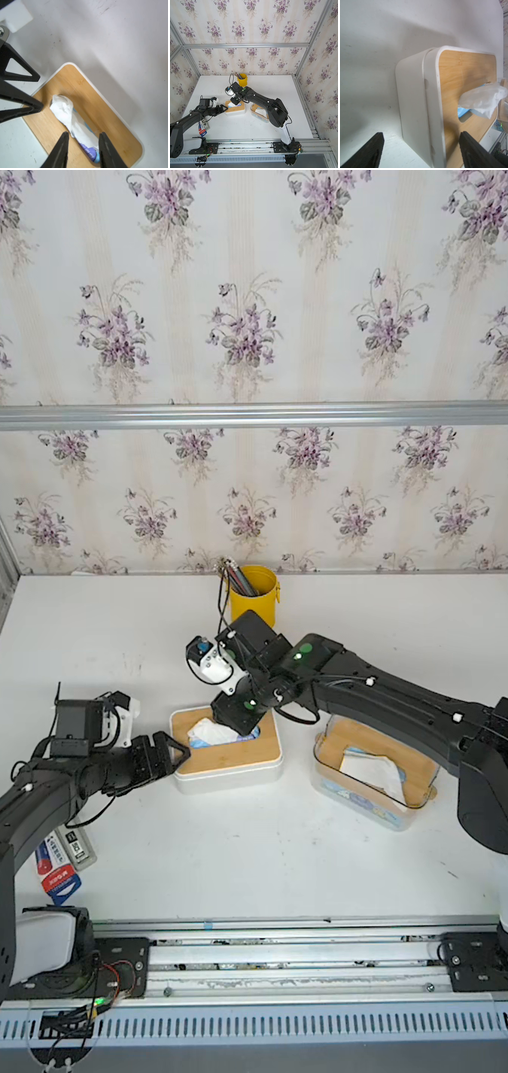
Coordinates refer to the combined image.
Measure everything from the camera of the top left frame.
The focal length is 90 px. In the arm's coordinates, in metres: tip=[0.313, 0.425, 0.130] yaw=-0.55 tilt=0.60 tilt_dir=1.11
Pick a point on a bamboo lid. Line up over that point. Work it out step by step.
Bamboo lid: pixel (106, 116)
Where the gripper would land: (83, 126)
Gap right in the image ≈ 0.034 m
Gap up in the image ≈ 0.011 m
Image right, in the arm's axes = (cos(yaw), sin(yaw)) = (cos(-0.55), sin(-0.55)) = (0.853, -0.523)
Image up, in the arm's axes = (-sin(yaw), cos(yaw)) = (0.523, 0.853)
Move = gap right * image right + gap up * image up = 0.034 * (0.853, -0.523) + 0.011 * (0.523, 0.853) = (0.035, -0.008) m
New position = tip + move = (0.313, 0.425) + (0.035, -0.008) = (0.348, 0.417) m
Distance to move = sqrt(0.035^2 + (-0.008)^2) = 0.036 m
Lined up already (within 0.02 m)? 0.036 >= 0.02, so no
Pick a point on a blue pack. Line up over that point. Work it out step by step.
Blue pack: pixel (93, 155)
Where the gripper would land: (83, 126)
Gap right in the image ≈ 0.014 m
Gap up in the image ≈ -0.042 m
Image right, in the arm's axes = (cos(yaw), sin(yaw)) = (cos(-0.55), sin(-0.55)) = (0.853, -0.523)
Image up, in the arm's axes = (-sin(yaw), cos(yaw)) = (0.523, 0.853)
Move = gap right * image right + gap up * image up = 0.014 * (0.853, -0.523) + (-0.042) * (0.523, 0.853) = (-0.010, -0.043) m
New position = tip + move = (0.313, 0.425) + (-0.010, -0.043) = (0.303, 0.382) m
Distance to move = sqrt((-0.010)^2 + (-0.043)^2) = 0.044 m
Lined up already (within 0.02 m)? 0.044 >= 0.02, so no
